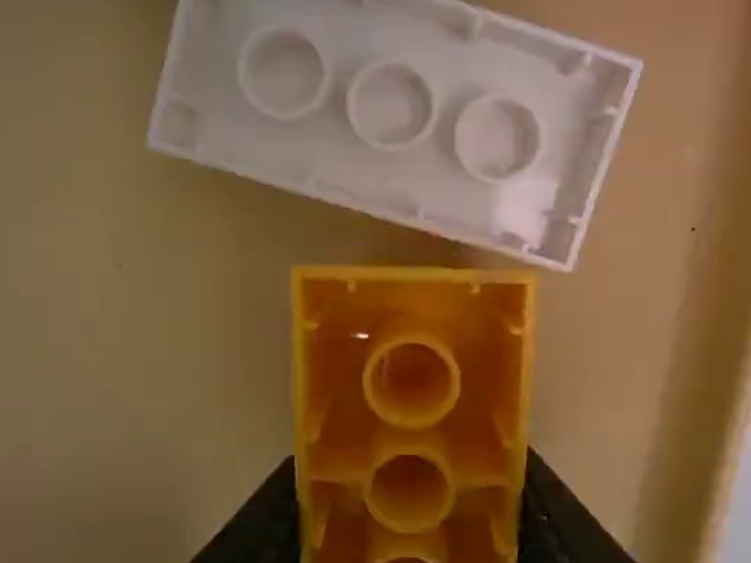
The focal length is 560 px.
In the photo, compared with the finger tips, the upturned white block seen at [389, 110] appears higher.
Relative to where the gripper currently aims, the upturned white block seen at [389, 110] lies 0.1 inches left and 2.3 inches up.
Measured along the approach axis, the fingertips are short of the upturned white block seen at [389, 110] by 0.5 inches.
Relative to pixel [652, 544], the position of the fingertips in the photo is higher.
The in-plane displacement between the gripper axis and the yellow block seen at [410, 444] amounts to 0.0 inches left and 0.7 inches up.
